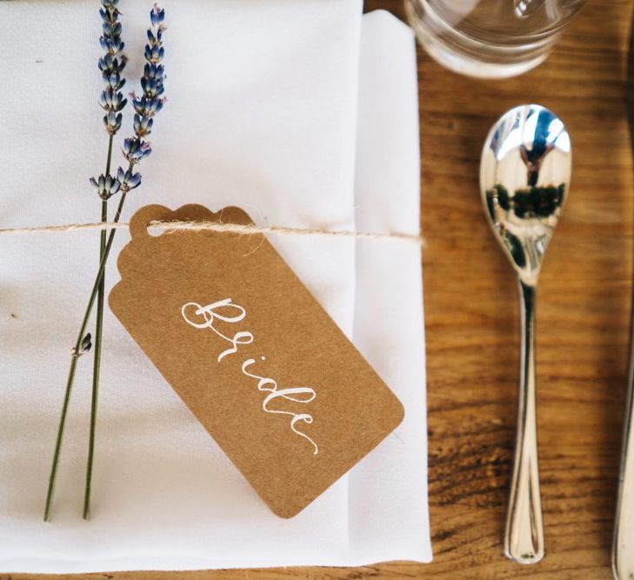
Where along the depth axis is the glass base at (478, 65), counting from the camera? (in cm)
~35.4 centimetres
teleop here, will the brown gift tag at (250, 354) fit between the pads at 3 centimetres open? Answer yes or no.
no
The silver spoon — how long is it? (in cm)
~18.2 centimetres
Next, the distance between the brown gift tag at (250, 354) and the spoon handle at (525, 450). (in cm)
~11.8 centimetres
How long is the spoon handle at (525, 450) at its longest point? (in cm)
~10.9 centimetres
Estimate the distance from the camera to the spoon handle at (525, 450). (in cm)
~33.8 centimetres
